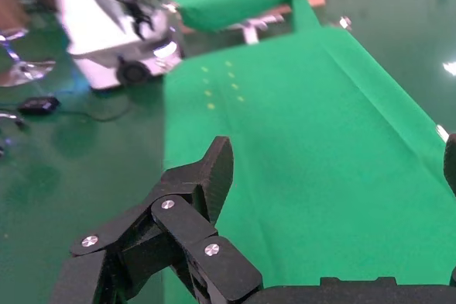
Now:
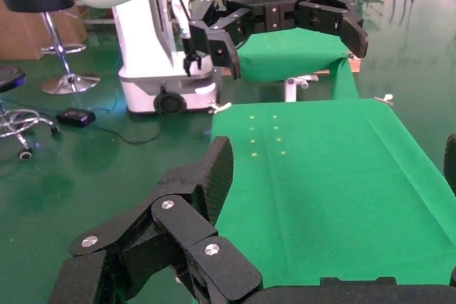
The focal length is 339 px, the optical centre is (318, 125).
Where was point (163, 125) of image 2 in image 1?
[132, 96]
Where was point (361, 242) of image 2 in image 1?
[327, 174]
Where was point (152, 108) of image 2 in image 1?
[115, 81]
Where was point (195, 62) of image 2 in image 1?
[146, 24]
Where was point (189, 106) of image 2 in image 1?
[153, 72]
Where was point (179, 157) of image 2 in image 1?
[154, 126]
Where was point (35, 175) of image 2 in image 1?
[12, 171]
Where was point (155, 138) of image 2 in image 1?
[126, 111]
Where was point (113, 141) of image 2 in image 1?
[84, 122]
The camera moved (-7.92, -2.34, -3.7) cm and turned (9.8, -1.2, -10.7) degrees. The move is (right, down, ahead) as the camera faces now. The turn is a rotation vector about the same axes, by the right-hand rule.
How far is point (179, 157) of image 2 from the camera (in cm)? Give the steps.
In image 1: (154, 126)
Lens distortion: small
Without the rotation = (154, 126) rotated by (-9.8, 1.2, 10.7) degrees = (159, 154)
Shift in x = 159 - 179 = -20 px
Pixels from centre = 159 - 318 = -159 px
Depth = (focal length * move right - pixels from centre * move ahead) / shift = (339 * (-7.92) - (-159) * (-3.7)) / (-20) = (-2684.88 - 588.3) / (-20) = -3273.18 / (-20) = 163.7 cm
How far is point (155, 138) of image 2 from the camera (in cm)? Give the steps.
In image 1: (126, 111)
Lens distortion: small
Without the rotation = (126, 111) rotated by (-9.8, 1.2, 10.7) degrees = (136, 134)
Shift in x = 136 - 155 = -19 px
Pixels from centre = 136 - 318 = -182 px
Depth = (focal length * move right - pixels from centre * move ahead) / shift = (339 * (-7.92) - (-182) * (-3.7)) / (-19) = (-2684.88 - 673.4) / (-19) = -3358.28 / (-19) = 176.8 cm
